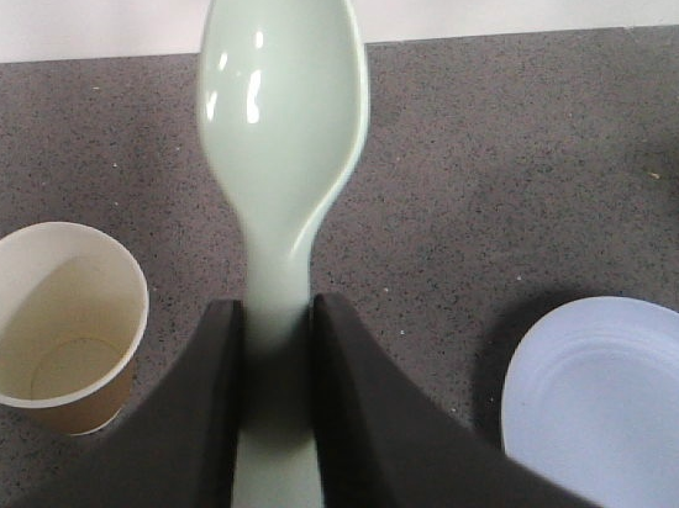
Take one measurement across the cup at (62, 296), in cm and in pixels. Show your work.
Actual size ≈ 8.8 cm
Opposite edges: (10, 406), (95, 229)
Size in the image = √((95 - 10)² + (406 - 229)²) = 196 px
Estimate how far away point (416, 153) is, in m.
0.53
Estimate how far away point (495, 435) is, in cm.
39.9
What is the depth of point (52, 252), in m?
0.31
